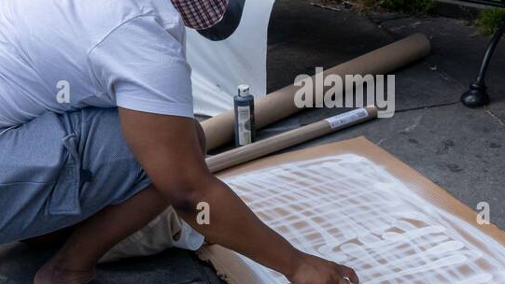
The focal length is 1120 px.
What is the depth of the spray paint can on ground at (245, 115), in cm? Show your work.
Opposite edges: (243, 84), (245, 145)
Real span ~ 21.2 cm
Span in the image = sqrt((245 - 243)**2 + (145 - 84)**2) = 61 px
Distance from the camera = focal length * real span / span in the image = 1120 * 21.2 / 61 = 389.2 cm
